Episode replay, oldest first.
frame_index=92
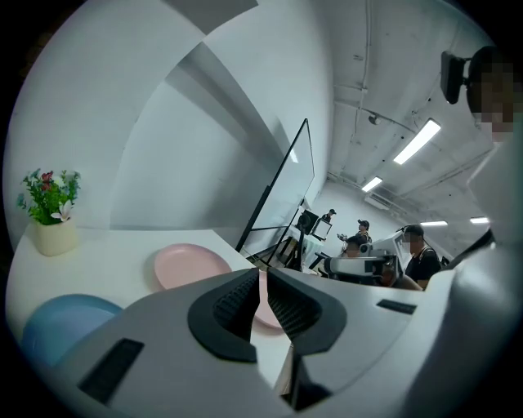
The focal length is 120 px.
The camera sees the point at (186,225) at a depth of 74.3 centimetres.
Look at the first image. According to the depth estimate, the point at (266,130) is 76.5 centimetres from the camera.
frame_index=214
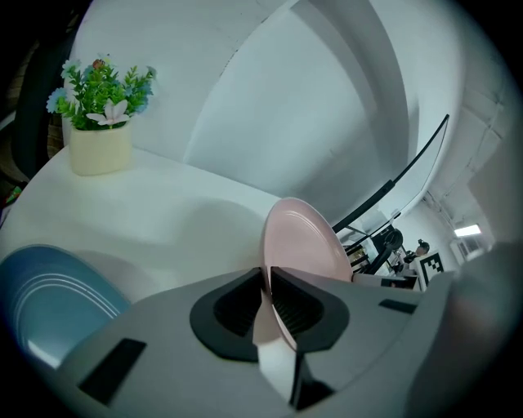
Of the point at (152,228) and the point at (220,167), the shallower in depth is the point at (152,228).
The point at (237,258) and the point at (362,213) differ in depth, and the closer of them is the point at (237,258).
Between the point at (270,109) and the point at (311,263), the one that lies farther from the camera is the point at (270,109).
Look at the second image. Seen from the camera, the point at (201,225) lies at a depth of 20.2 centimetres.
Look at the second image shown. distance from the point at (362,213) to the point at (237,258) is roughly 61.3 centimetres
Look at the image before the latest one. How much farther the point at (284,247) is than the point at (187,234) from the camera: 233.4 centimetres.
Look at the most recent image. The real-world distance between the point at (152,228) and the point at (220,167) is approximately 40.0 centimetres.
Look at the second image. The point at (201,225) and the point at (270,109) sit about 44.2 centimetres from each other.
